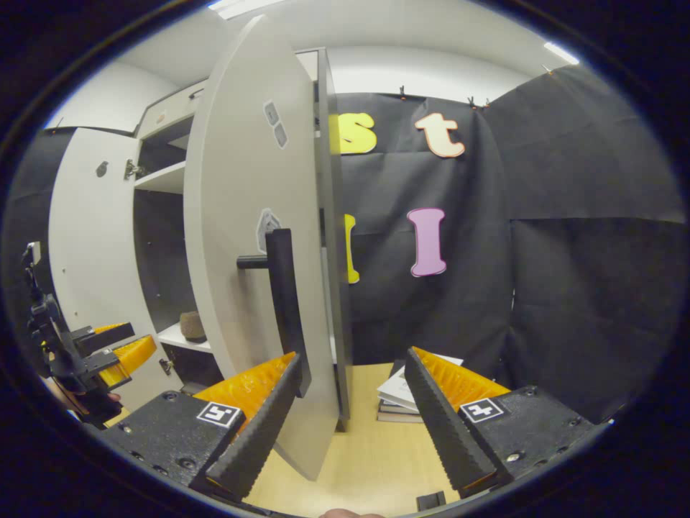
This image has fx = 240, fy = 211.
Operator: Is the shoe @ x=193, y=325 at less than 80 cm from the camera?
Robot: yes
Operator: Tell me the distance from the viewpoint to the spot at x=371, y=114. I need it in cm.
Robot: Close to 82.1 cm.
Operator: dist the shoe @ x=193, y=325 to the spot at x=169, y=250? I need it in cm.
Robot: It's about 29.2 cm.
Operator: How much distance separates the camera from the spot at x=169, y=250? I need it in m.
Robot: The camera is 0.549 m from the spot at x=169, y=250.
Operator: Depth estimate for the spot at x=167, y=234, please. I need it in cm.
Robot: Somewhere near 53.9 cm.
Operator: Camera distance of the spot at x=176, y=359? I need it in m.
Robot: Its depth is about 0.466 m.
